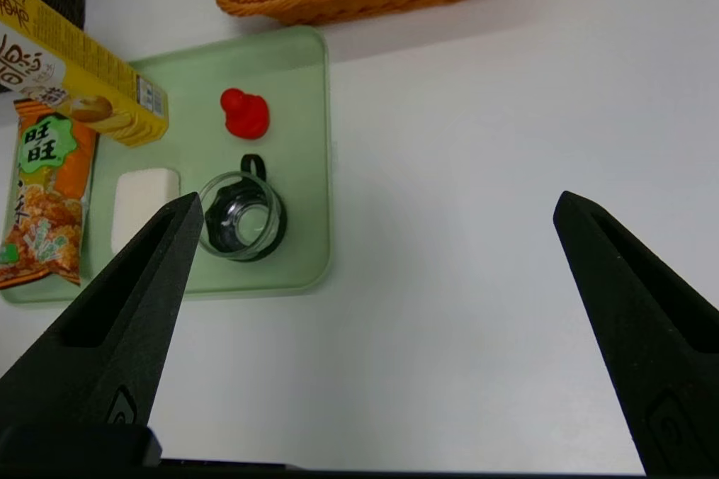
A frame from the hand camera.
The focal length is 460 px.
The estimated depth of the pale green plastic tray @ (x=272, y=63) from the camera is 19 in.
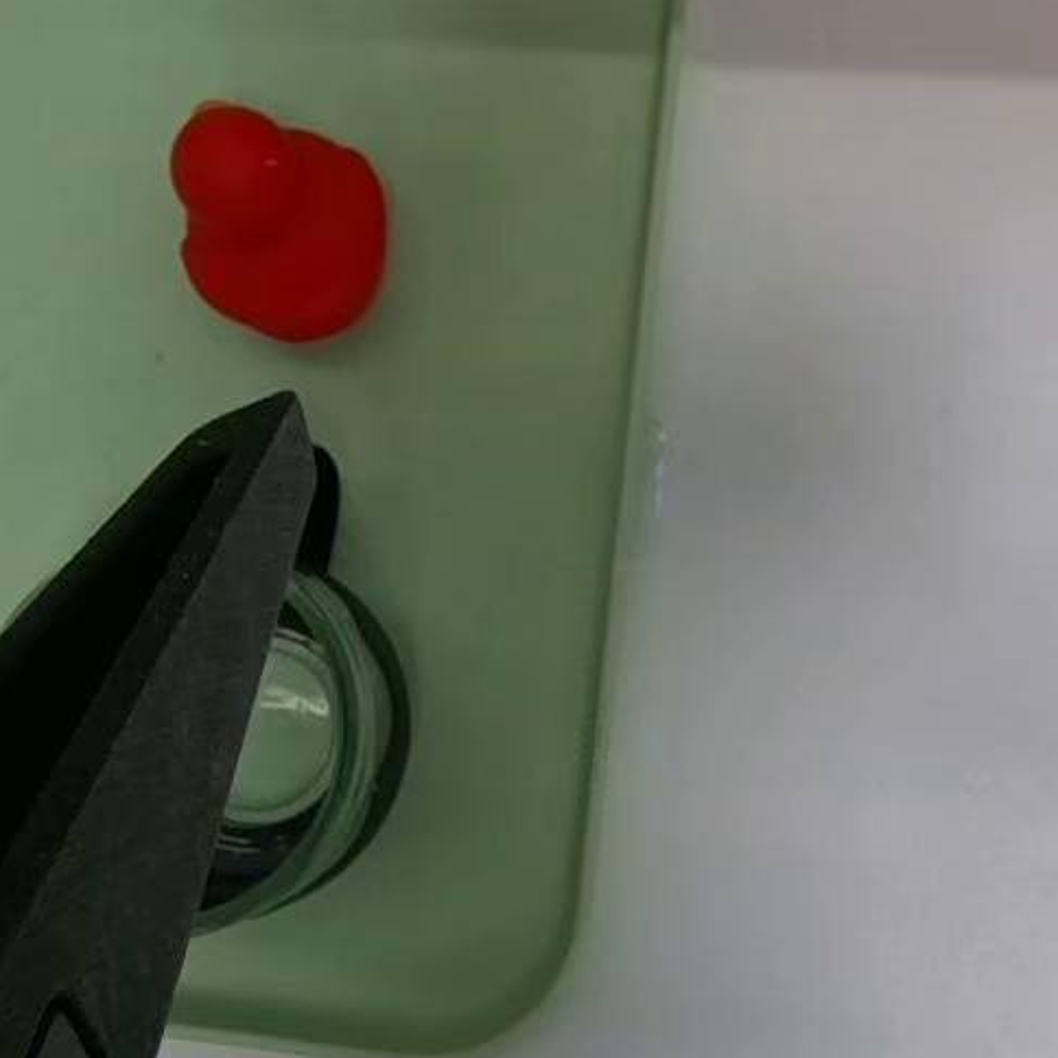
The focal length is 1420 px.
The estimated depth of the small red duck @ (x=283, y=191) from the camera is 12 in.
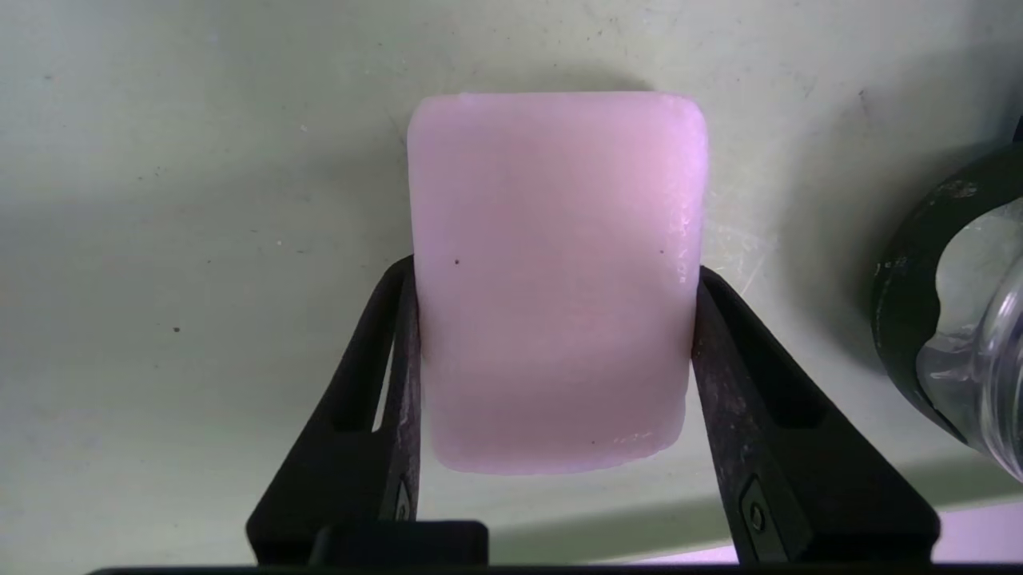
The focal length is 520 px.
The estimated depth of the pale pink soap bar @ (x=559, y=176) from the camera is 4 in.
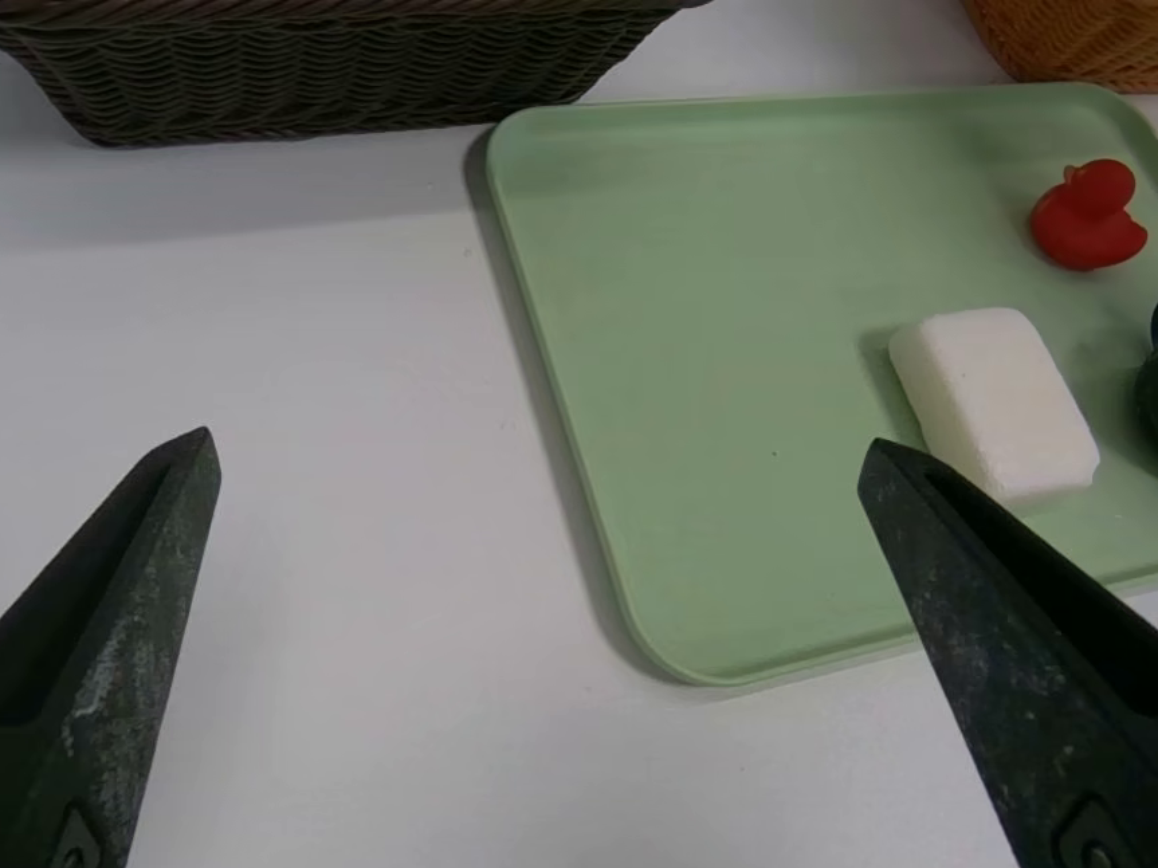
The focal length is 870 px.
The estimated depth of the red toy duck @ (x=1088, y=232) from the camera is 16 in.
